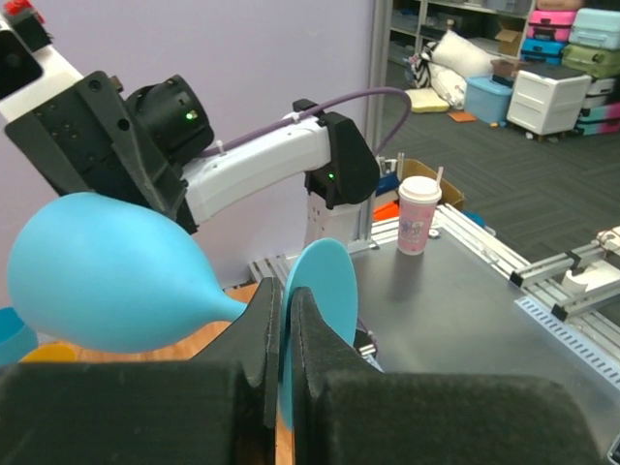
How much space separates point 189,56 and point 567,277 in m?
0.867

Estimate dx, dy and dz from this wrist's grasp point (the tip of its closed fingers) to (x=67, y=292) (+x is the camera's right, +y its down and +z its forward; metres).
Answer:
(-0.101, 0.007, 0.034)

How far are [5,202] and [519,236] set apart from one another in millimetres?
2480

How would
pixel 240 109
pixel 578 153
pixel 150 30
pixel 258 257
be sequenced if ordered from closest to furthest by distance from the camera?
1. pixel 150 30
2. pixel 240 109
3. pixel 258 257
4. pixel 578 153

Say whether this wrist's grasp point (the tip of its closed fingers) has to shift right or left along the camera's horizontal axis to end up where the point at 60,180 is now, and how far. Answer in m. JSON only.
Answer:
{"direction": "left", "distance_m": 0.148}

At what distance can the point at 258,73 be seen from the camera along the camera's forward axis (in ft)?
2.438

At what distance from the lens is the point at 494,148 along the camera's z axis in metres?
3.466

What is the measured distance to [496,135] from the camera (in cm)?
369.3

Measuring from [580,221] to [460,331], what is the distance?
7.400 feet

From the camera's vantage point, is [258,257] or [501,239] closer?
[258,257]

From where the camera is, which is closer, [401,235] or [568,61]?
[401,235]

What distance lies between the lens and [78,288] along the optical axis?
0.182m

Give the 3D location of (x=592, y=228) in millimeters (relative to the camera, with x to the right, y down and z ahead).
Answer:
(1654, -25, 2539)

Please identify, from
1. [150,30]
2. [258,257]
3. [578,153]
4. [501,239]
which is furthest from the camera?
[578,153]

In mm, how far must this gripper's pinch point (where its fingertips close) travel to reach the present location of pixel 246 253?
824

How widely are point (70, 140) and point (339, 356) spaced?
0.268 m

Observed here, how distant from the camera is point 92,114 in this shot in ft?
0.903

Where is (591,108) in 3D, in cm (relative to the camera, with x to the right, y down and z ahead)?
(231.8, -102.9, 357.6)

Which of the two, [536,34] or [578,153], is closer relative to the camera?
[578,153]

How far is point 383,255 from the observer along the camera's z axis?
1000 mm

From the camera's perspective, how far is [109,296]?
0.182m

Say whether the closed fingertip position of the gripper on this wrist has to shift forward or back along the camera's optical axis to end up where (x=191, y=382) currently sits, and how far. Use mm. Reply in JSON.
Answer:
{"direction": "back", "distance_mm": 116}

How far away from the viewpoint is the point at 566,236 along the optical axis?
246.5 centimetres

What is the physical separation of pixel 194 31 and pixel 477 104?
152.44 inches

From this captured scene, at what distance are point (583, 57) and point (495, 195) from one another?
1635mm

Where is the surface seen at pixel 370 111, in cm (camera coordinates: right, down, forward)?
(11.9, -24.0, 84.4)

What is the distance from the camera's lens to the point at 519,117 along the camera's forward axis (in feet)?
11.987
